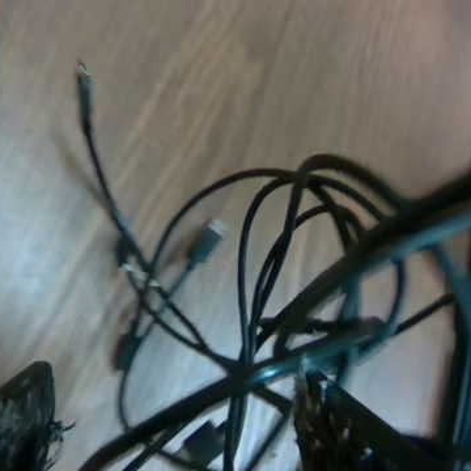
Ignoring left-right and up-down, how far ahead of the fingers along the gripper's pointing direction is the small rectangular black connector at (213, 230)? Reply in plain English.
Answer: 21.6 cm or so.
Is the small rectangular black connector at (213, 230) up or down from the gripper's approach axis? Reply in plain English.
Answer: You'd move down.
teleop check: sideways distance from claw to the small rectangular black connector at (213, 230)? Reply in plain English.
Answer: That's 2.4 cm to the right.
